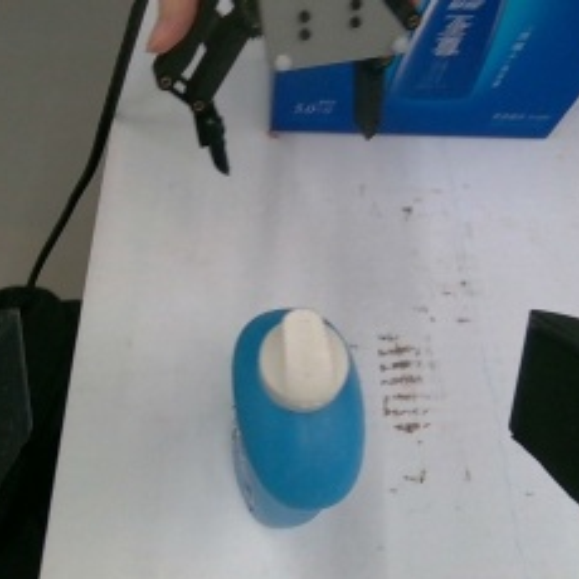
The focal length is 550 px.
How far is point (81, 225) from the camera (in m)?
1.22
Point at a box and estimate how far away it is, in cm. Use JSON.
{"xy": [499, 66], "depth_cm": 41.2}
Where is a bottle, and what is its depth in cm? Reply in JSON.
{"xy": [298, 399], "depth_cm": 19.6}
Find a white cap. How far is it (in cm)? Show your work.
Position in the image: (303, 351)
Opposite edges: (270, 331), (334, 395)
Span in pixels = √((334 − 270)² + (395 − 331)²) = 91 px
Real span ≈ 3.3 cm
Distance from the camera = focal length × real span / span in pixels = 550 × 3.3 / 91 = 19.9 cm
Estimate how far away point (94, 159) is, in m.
0.54
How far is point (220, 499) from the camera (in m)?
0.36
